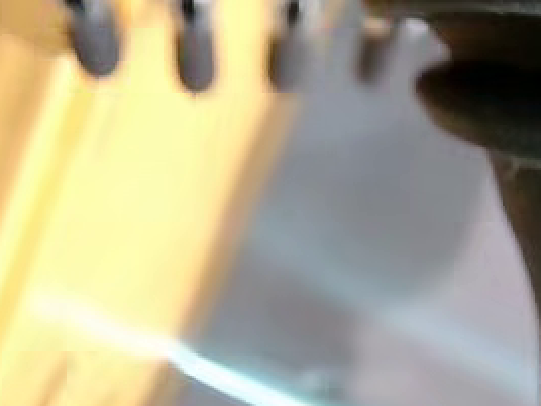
depth at point x=107, y=23	142mm
point x=114, y=140 depth (from camera)	216mm
depth diff point x=118, y=49 - point x=517, y=1	59mm
point x=1, y=251 depth estimate	167mm
distance from camera to point x=210, y=13	157mm
